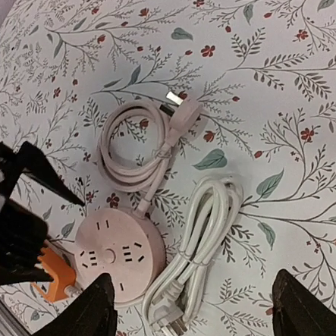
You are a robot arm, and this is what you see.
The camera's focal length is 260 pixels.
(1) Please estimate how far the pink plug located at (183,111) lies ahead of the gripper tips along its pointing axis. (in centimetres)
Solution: 19 centimetres.
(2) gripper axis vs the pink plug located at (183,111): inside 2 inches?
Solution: Yes.
